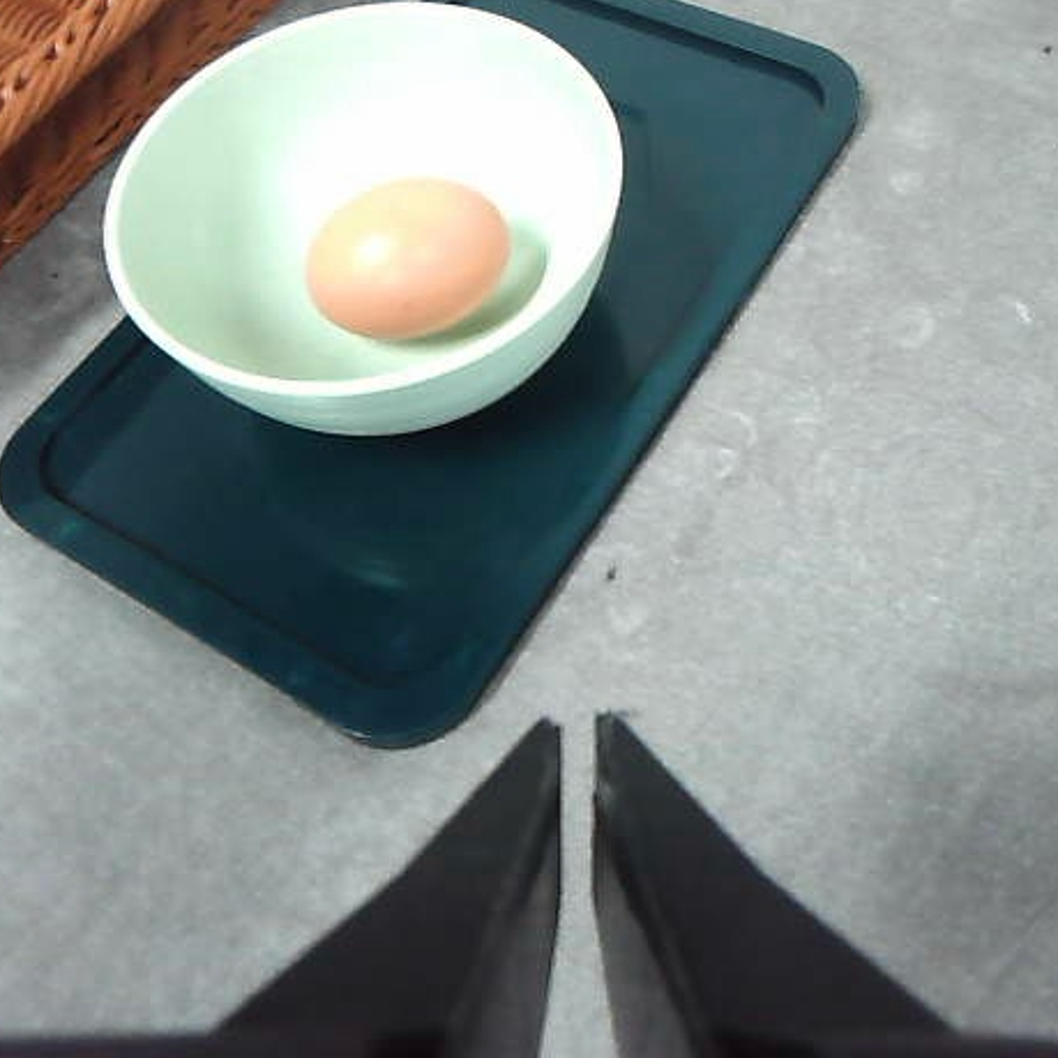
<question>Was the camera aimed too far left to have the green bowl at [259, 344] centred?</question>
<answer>no</answer>
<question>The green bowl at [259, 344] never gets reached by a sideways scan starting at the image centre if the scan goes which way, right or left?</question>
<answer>right</answer>
